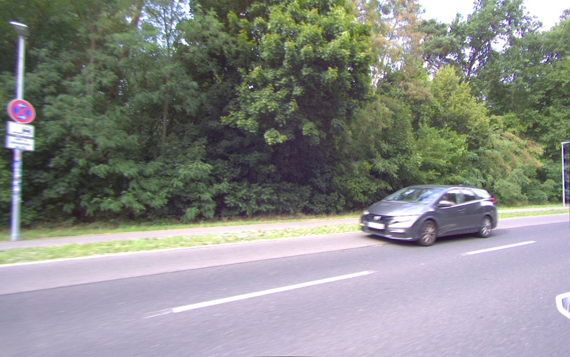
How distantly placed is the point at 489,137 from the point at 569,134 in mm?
12708

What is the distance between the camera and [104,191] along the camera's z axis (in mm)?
12207

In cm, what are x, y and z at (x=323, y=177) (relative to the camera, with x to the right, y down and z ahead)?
(222, -16, 1782)

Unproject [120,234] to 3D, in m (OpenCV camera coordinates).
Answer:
(-4.64, 1.44, 8.12)

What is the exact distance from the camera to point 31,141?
799 cm

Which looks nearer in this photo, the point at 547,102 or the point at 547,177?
the point at 547,177

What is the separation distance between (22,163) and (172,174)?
5.03 metres

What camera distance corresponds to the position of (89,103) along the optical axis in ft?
37.6

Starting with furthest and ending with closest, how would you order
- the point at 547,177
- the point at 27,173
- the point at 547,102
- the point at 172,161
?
the point at 547,102 > the point at 547,177 > the point at 172,161 > the point at 27,173

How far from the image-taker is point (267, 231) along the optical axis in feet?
27.5

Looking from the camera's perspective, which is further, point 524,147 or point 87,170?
point 524,147

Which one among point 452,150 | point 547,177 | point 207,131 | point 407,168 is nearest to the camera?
point 207,131

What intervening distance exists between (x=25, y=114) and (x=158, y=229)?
180 inches

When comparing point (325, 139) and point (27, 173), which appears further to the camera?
point (325, 139)

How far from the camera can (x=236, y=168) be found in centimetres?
1452

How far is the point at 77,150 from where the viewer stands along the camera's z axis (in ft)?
33.7

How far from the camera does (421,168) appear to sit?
2037cm

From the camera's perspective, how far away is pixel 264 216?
47.7 ft

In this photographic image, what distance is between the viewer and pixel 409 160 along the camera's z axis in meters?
17.6

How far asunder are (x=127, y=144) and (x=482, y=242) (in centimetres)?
1290

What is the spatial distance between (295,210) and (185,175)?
625 centimetres

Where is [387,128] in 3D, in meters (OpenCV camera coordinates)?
(6.19, -3.10, 18.09)

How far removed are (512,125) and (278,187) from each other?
2855 centimetres
